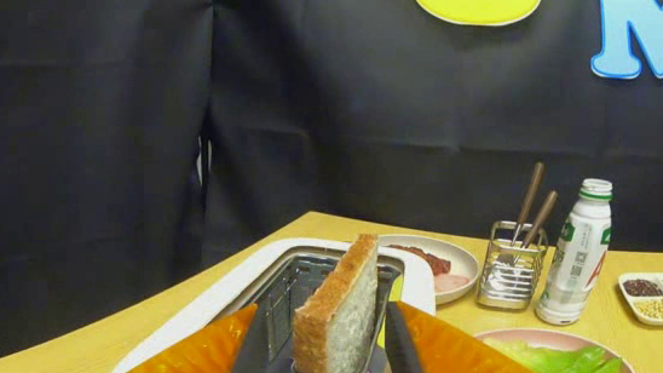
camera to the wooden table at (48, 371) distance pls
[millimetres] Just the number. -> 279
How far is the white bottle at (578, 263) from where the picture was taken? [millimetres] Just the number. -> 384
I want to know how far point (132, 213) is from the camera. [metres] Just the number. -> 0.764
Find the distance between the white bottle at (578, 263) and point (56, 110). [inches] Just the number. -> 32.7
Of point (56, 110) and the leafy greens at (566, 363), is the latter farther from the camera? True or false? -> False
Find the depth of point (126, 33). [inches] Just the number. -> 26.2
